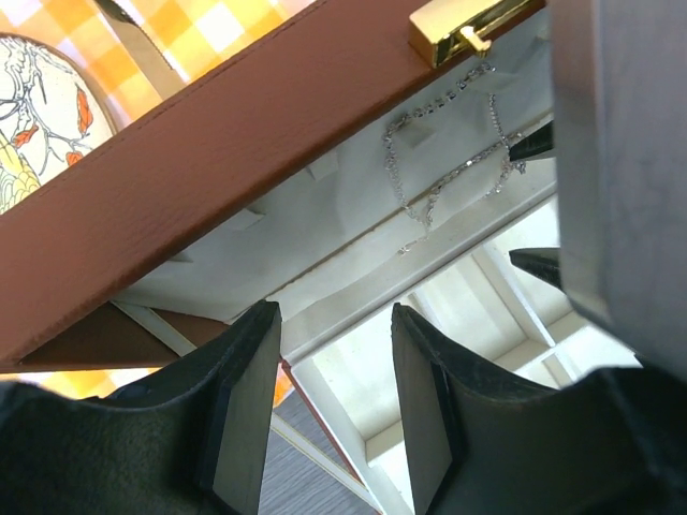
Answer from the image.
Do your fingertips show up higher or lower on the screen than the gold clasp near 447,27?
lower

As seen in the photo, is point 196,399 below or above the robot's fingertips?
below

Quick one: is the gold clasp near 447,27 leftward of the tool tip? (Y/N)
N

